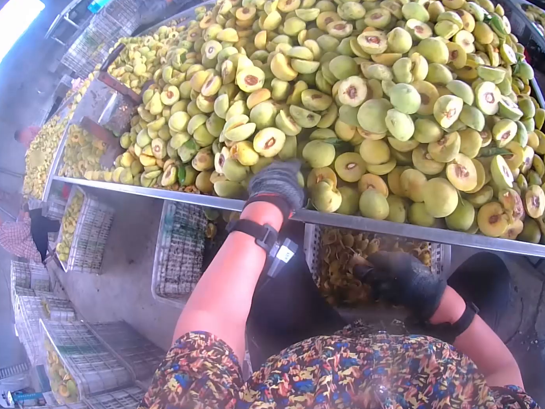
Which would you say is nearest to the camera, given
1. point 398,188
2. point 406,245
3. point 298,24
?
point 398,188

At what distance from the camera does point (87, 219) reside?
1.135m

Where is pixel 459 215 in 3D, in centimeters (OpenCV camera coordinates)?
(32.4, 1.6, 32.8)

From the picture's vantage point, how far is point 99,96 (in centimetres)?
64.9

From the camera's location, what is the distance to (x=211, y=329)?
276mm

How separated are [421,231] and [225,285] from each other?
1.026ft

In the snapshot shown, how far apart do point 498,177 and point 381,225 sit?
0.236 meters

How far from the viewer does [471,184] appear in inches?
11.62

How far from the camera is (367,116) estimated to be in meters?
0.363

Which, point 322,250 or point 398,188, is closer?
point 398,188

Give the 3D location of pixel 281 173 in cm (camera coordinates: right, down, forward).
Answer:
(1.4, -5.2, 40.6)

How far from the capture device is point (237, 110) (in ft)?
1.588

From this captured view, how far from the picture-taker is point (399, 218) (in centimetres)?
39.0

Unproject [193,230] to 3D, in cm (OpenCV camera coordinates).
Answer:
(-31.7, 10.2, 92.5)

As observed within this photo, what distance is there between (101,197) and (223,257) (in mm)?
1350

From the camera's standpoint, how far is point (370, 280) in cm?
32.4

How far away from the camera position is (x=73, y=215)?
115.9 centimetres

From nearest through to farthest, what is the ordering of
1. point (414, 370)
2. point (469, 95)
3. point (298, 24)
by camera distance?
1. point (414, 370)
2. point (469, 95)
3. point (298, 24)

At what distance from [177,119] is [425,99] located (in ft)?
1.823

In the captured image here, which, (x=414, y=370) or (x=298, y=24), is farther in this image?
(x=298, y=24)

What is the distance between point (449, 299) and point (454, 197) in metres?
0.165

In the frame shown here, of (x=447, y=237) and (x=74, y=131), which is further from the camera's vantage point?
(x=74, y=131)

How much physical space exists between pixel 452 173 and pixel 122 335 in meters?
1.394
